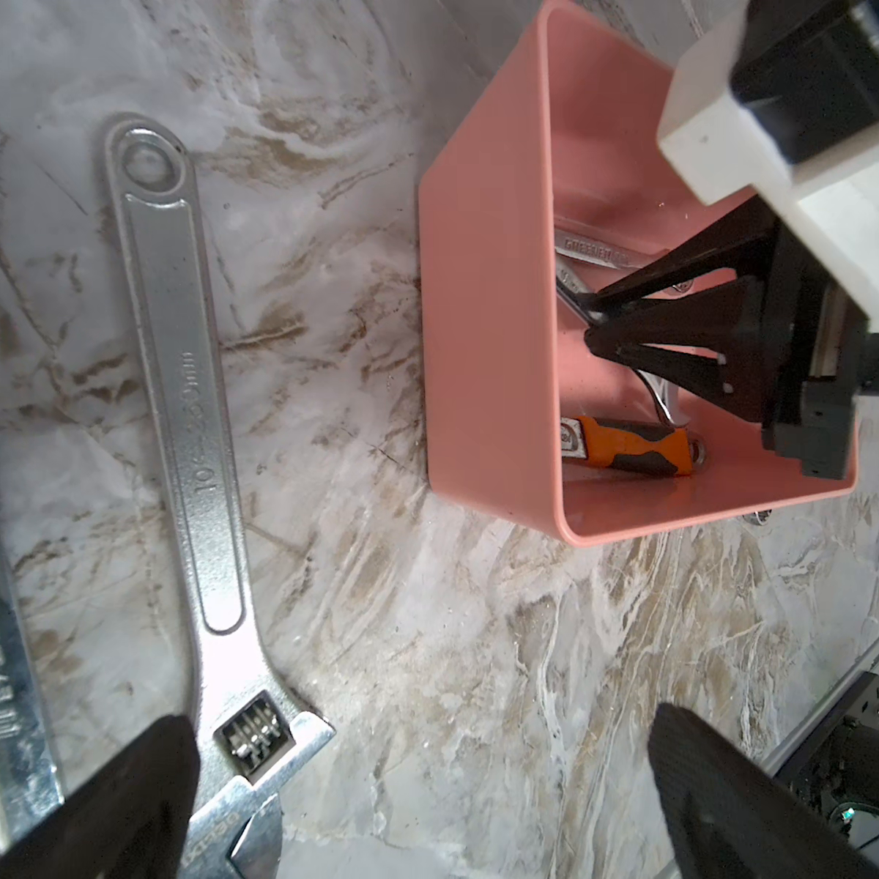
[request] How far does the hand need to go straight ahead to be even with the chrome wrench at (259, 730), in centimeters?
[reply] 4.8
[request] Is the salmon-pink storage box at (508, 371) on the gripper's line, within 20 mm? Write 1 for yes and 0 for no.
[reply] 0
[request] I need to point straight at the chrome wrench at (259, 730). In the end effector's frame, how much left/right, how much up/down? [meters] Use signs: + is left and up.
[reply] 0.057, -0.066
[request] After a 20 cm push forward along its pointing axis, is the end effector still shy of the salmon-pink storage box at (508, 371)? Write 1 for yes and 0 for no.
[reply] 0
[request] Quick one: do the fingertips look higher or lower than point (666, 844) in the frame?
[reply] higher
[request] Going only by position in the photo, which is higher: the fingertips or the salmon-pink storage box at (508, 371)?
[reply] the salmon-pink storage box at (508, 371)
